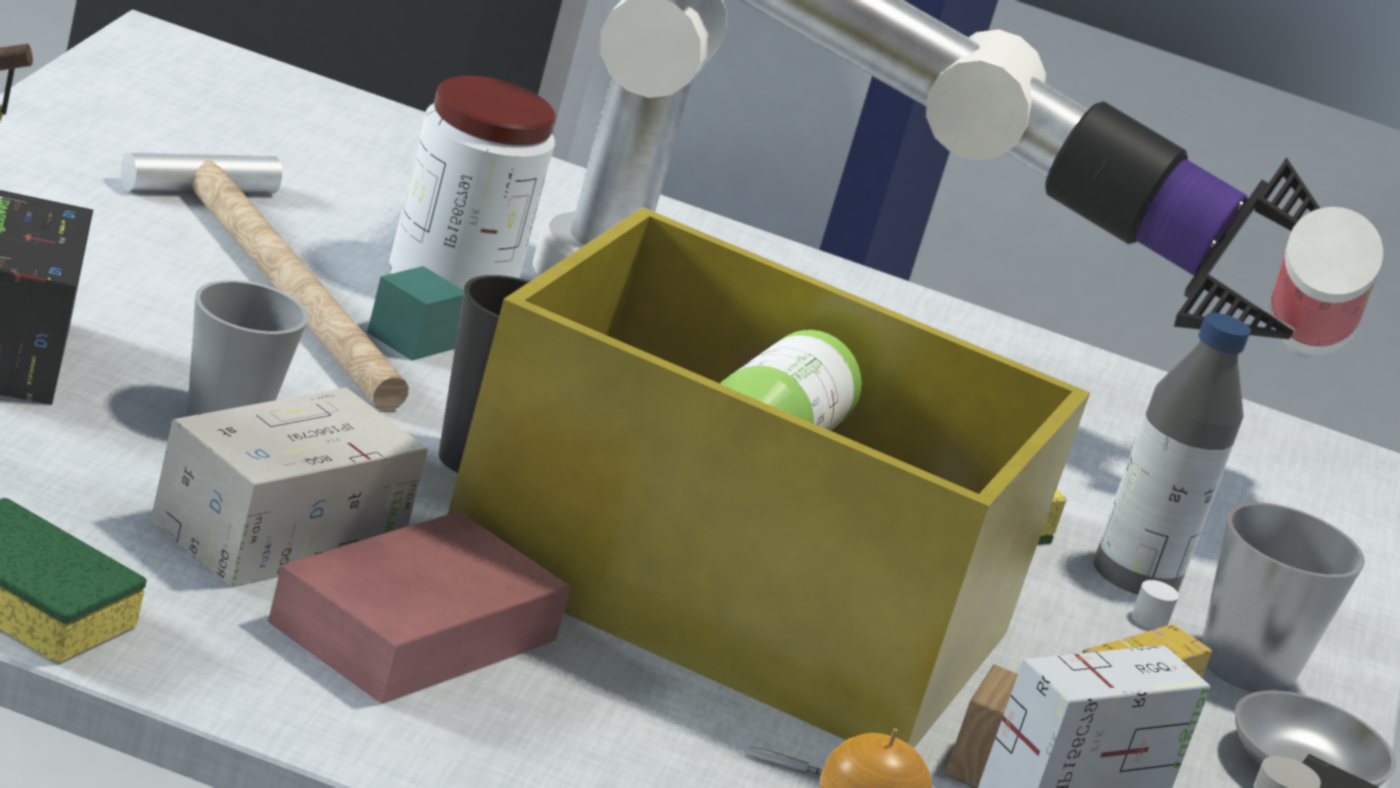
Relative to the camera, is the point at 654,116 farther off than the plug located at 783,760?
yes
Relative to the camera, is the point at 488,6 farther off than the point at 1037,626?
yes
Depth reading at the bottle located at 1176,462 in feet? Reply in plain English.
About 7.0 feet from the camera.
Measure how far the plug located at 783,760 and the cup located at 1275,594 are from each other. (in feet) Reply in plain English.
It's about 1.2 feet.
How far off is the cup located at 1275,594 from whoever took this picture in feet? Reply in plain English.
About 6.8 feet from the camera.
